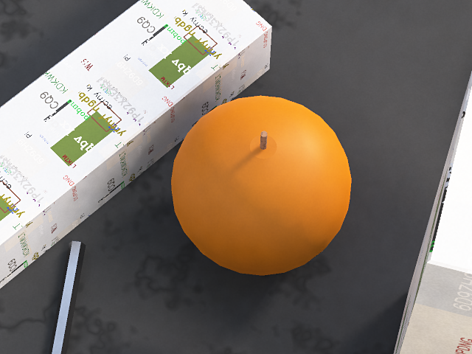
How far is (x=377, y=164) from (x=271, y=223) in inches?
3.52

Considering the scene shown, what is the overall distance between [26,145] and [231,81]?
93mm

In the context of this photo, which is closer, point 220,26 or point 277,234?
point 277,234

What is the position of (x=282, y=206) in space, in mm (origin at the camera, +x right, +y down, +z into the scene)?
(17, 11, 586)

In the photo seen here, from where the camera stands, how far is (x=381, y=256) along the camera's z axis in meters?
0.641

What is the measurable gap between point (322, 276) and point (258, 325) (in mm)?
34

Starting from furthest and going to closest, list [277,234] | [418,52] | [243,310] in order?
1. [418,52]
2. [243,310]
3. [277,234]

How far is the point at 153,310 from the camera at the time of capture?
2.066 feet

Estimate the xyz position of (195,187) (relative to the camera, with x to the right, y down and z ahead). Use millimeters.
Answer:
(-16, 4, 595)

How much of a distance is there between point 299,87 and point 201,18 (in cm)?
5.7

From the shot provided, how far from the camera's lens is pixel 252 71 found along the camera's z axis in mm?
667

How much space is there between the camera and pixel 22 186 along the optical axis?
0.614m

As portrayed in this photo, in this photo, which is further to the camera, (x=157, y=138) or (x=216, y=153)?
(x=157, y=138)

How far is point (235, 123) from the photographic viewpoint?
1.957ft

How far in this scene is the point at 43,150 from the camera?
62.1cm

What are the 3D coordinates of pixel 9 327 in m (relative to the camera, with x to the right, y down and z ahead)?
(-0.090, 0.060, 0.626)

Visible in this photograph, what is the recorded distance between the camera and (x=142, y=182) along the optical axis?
655 mm

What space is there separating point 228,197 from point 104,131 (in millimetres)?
68

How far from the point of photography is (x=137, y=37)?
2.114ft

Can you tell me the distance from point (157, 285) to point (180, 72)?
0.285 feet

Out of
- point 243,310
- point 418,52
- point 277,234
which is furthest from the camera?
point 418,52

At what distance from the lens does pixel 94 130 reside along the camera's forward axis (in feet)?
2.050
